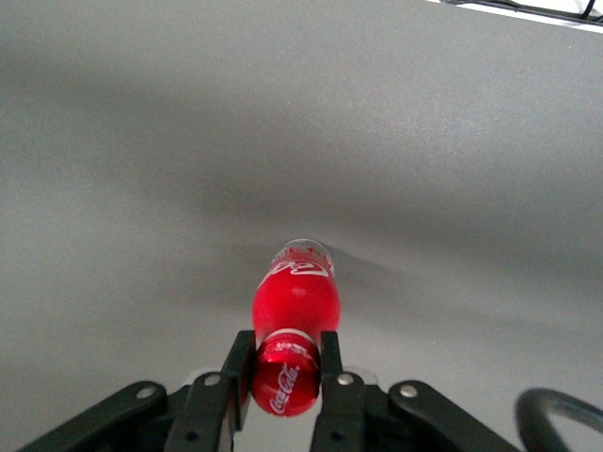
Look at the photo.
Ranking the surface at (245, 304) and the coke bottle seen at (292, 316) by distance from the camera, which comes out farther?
The surface at (245, 304)
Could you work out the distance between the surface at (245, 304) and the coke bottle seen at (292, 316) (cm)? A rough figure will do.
Around 16 cm
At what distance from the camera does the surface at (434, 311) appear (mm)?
Around 315 mm
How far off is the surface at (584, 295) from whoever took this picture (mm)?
Around 309 mm
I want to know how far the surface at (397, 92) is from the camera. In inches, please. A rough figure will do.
Around 12 in
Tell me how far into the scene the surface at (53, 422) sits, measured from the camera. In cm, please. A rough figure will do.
Around 34 cm
